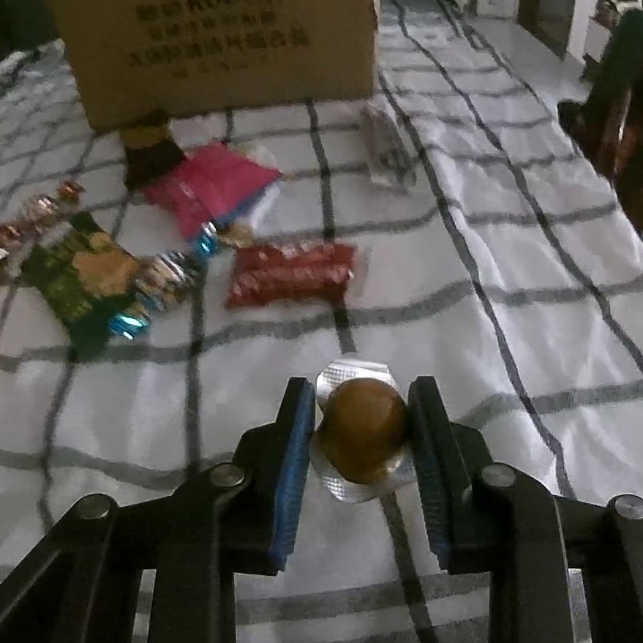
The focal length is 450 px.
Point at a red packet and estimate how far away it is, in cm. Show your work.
Position in the image: (292, 273)
Opposite edges: (231, 276), (354, 269)
Apparent size = sqrt((354 - 231)^2 + (276 - 269)^2) = 123 px
True size ≈ 4.9 cm
Depth = focal length * true size / apparent size = 450 * 4.9 / 123 = 17.9 cm
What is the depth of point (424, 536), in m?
0.117
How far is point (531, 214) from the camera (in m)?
0.220
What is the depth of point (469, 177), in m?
0.240
